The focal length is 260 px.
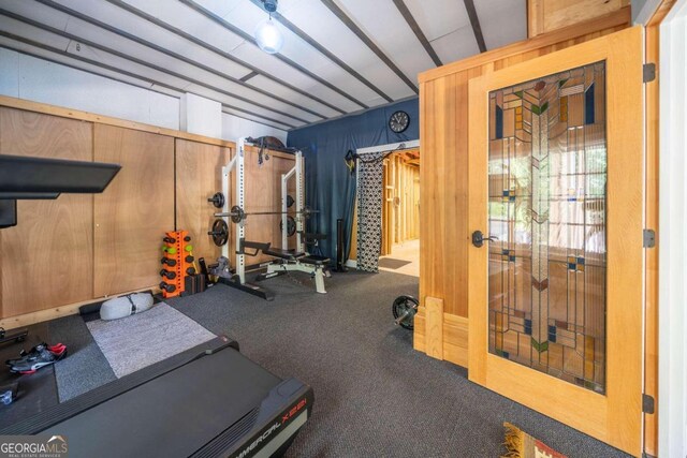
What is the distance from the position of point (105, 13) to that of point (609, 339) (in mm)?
4384

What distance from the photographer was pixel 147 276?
137 inches

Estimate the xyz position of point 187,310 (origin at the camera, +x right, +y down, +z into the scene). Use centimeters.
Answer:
(-182, 95, 302)

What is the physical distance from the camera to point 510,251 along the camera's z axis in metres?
1.75

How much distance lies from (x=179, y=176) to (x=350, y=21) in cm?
300

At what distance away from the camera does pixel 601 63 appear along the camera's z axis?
4.55 feet

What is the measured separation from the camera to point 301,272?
4.66 metres

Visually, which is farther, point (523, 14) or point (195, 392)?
point (523, 14)

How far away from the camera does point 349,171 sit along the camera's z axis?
5031mm

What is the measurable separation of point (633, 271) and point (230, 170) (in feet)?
14.2

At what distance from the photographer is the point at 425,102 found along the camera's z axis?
2131 mm

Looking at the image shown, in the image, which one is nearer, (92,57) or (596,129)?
(596,129)

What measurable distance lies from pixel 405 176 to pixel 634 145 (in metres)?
6.40

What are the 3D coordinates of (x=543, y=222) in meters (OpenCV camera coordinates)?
(1.26, -0.04, 1.63)

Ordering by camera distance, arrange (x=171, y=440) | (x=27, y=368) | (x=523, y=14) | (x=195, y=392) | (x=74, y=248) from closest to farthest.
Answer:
(x=171, y=440) < (x=195, y=392) < (x=27, y=368) < (x=523, y=14) < (x=74, y=248)

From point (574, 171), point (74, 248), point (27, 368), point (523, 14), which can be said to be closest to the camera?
point (574, 171)

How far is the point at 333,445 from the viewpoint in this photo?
1298 mm

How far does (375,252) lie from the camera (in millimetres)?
4762

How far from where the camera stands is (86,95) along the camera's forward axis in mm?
3303

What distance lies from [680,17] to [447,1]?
1.55 metres

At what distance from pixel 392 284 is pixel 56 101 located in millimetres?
4930

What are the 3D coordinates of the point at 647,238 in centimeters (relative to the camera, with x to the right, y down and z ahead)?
(148, 5, 127)

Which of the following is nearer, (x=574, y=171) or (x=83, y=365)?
(x=574, y=171)
